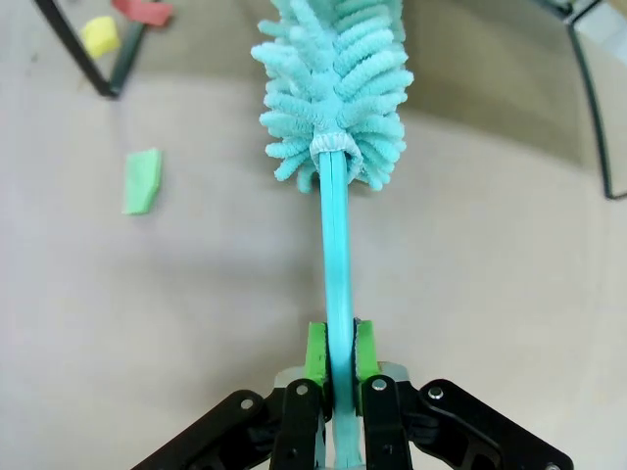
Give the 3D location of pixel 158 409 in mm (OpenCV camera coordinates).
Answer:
(-89, 95, 170)

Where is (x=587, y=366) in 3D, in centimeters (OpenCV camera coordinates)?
(22.3, 10.4, 22.0)

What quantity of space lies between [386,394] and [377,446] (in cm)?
2.2

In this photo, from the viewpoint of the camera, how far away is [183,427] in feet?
0.56

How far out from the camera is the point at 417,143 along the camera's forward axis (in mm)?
213

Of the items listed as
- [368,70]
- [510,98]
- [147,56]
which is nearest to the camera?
[368,70]

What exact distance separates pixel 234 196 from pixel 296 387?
117 mm

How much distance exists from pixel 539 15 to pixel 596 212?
0.21 meters

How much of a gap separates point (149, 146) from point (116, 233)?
5.3cm

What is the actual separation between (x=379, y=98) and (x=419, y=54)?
131mm

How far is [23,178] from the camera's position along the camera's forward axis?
0.552ft

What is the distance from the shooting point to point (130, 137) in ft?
0.60

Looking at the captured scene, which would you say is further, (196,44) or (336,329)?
(196,44)

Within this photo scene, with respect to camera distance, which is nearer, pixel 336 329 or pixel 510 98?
pixel 336 329

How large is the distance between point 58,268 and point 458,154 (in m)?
0.26

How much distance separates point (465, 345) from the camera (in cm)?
20.3

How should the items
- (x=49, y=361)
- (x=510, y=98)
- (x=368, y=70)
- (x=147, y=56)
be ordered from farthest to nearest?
(x=510, y=98), (x=147, y=56), (x=49, y=361), (x=368, y=70)

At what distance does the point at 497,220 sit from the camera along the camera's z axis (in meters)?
0.22

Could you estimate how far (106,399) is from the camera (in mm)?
165

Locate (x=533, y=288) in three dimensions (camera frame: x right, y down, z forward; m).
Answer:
(0.151, 0.033, 0.216)

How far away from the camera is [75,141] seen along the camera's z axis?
0.582 ft

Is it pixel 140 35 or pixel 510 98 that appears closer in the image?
pixel 140 35

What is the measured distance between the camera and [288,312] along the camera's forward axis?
18.8 centimetres
